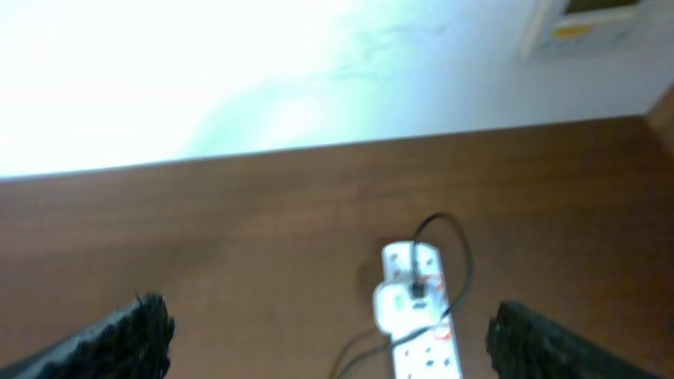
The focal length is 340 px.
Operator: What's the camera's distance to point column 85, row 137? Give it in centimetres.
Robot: Around 52 cm.
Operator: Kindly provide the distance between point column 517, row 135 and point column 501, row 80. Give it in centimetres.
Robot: Around 12 cm.
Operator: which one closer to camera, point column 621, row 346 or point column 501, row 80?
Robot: Point column 621, row 346.
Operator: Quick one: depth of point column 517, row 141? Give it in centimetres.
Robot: Around 53 cm.
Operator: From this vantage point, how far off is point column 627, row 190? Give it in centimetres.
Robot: Around 47 cm.
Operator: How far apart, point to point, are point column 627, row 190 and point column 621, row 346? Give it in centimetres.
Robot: Around 22 cm.
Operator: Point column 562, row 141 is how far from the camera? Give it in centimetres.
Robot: Around 52 cm.
